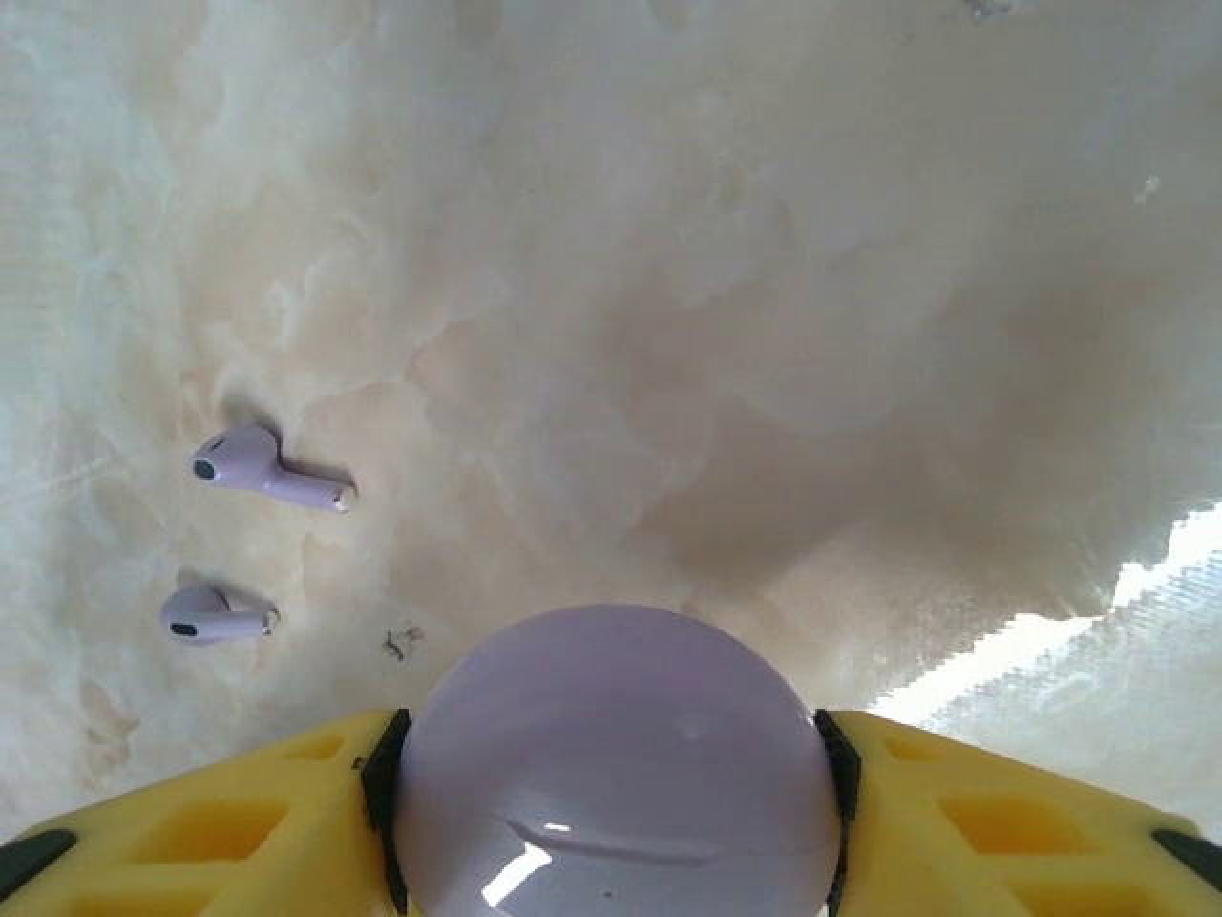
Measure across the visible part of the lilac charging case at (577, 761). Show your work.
Real size: about 4.6 cm
Opposite edges: (401, 761), (827, 761)
Apparent size = 827 - 401 = 426 px
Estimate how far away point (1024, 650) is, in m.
0.10
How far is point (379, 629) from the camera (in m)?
0.17
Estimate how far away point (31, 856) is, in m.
0.06
